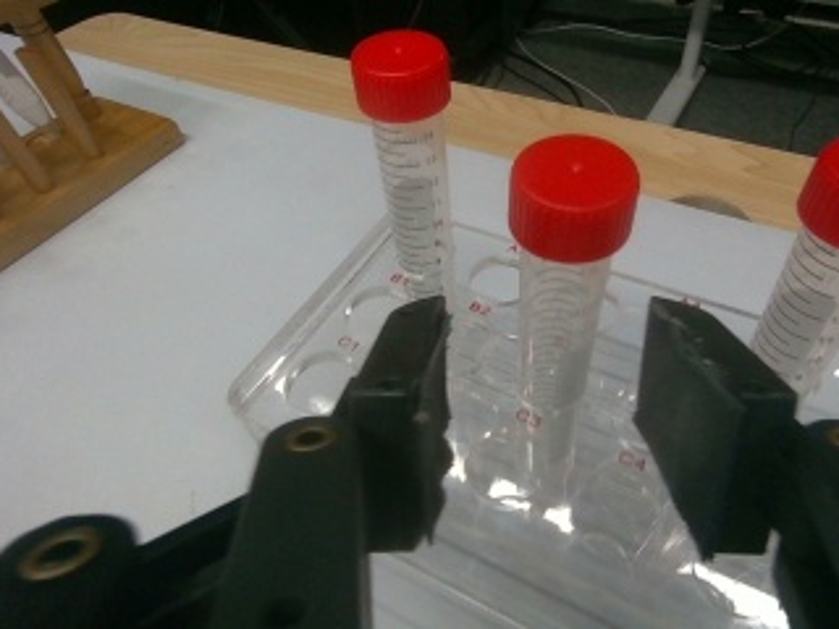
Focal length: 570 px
Prompt: How broad is the red cap at (x=572, y=176)? Give it in m. Tell me briefly.
Response: For the red cap at (x=572, y=176), the width is 0.019 metres.

Prompt: I'm wondering how far the red cap at (x=572, y=176) is from the wooden tube rack at (x=17, y=195). Give it in m. Answer in a sentence.
Response: The 3D distance between the wooden tube rack at (x=17, y=195) and the red cap at (x=572, y=176) comes to 0.310 metres.

Prompt: From this vantage point, how far off is the red cap at (x=572, y=176)? Give it in m. Answer in a sentence.
Response: Along the camera's viewing axis, the red cap at (x=572, y=176) is 0.089 metres out.

